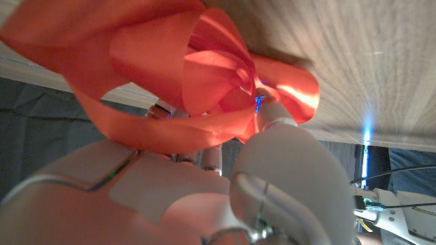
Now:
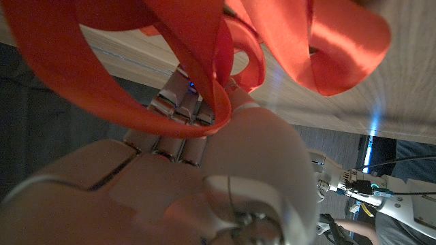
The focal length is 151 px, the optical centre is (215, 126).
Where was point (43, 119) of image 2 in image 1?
[40, 147]
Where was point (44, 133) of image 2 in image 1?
[41, 161]
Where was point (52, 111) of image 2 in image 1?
[50, 139]
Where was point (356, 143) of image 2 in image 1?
[352, 151]
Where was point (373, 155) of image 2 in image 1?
[370, 162]
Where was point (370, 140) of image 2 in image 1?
[365, 148]
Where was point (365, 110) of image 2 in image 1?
[347, 125]
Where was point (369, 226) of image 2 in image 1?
[374, 237]
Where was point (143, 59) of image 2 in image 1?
[139, 90]
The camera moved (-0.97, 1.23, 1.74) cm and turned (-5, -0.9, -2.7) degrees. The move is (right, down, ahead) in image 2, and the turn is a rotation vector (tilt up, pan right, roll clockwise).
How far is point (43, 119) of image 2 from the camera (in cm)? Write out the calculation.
Same point in image 1: (40, 147)
Lens distortion: small
Corrected for the turn = (40, 147) rotated by (5, 0.9, 2.7) degrees = (46, 125)
Shift in y = 125 - 119 = 6 px, too small to triangulate
Depth by eye: about 47.1 cm
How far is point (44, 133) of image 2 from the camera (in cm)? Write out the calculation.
Same point in image 1: (41, 161)
Lens distortion: small
Corrected for the turn = (41, 161) rotated by (5, 0.9, 2.7) degrees = (48, 139)
Shift in y = 139 - 133 = 6 px, too small to triangulate
Depth by eye: about 48.1 cm
